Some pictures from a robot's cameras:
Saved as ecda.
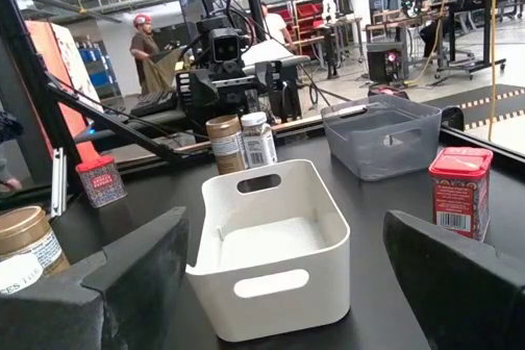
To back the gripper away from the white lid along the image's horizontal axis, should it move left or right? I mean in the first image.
right
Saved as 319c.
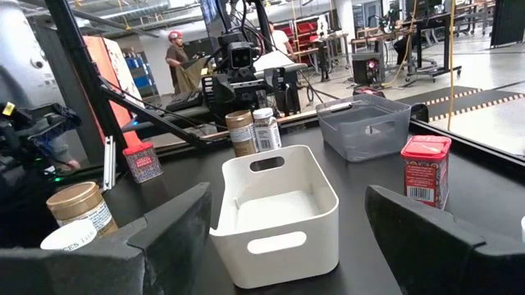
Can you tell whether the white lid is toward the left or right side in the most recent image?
left
